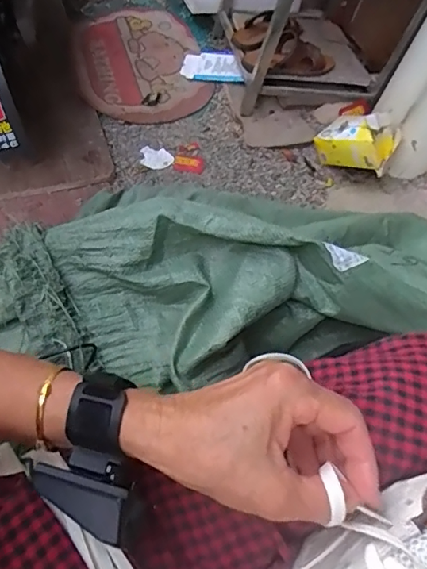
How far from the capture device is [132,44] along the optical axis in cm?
132.1

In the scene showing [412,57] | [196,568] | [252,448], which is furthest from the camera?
[412,57]

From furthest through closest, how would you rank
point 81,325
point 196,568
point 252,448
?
point 81,325, point 196,568, point 252,448

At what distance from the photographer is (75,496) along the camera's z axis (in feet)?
1.00

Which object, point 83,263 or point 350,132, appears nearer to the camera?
point 83,263

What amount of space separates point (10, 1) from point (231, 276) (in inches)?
32.65

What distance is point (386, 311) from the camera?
0.59 m

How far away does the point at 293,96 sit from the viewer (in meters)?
1.20

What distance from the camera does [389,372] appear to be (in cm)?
38.9

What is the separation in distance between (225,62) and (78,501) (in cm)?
123.8

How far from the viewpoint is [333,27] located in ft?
4.43

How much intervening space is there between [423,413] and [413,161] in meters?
0.85

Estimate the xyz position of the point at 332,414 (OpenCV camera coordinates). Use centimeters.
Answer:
(6.3, 7.0, 30.3)

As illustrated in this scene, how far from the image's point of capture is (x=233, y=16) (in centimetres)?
133.7

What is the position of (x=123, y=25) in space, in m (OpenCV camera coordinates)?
(-0.269, -0.783, 1.351)

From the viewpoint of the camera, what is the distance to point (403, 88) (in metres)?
1.10

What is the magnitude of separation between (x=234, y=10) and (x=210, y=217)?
42.08 inches

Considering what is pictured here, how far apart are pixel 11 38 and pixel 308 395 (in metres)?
0.93

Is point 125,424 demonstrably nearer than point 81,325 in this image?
Yes

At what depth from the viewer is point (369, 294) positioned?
1.885 ft

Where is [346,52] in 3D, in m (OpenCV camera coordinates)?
(0.340, -0.604, 1.252)

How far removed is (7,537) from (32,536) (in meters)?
0.01

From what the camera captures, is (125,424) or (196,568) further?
(196,568)
